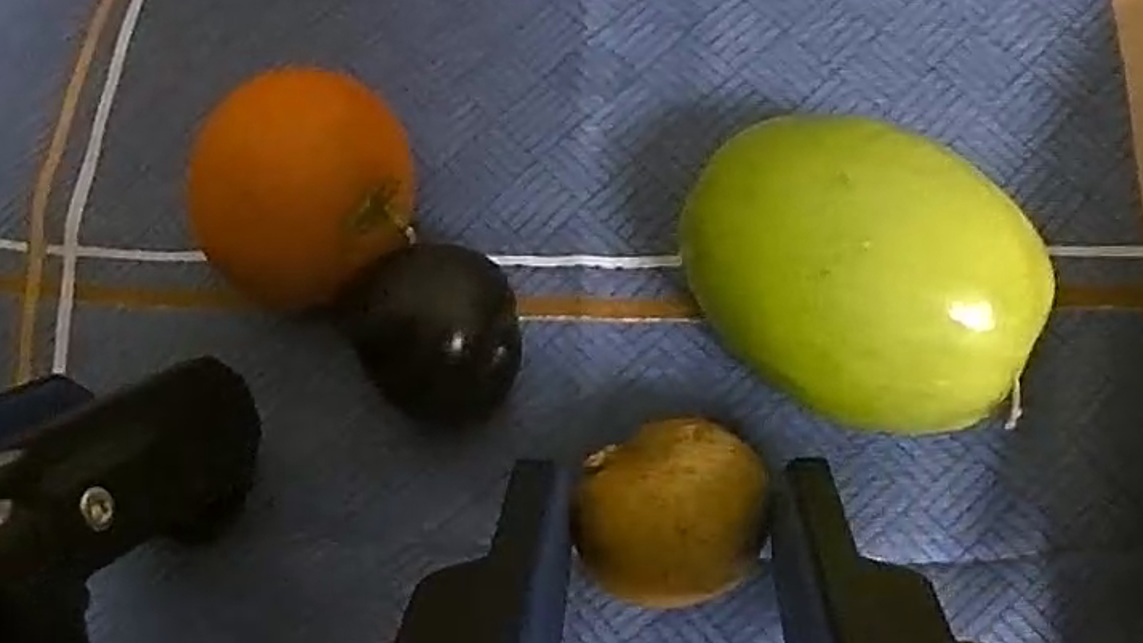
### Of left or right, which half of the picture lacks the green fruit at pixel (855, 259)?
left

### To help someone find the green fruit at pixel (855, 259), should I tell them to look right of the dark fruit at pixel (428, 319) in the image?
yes

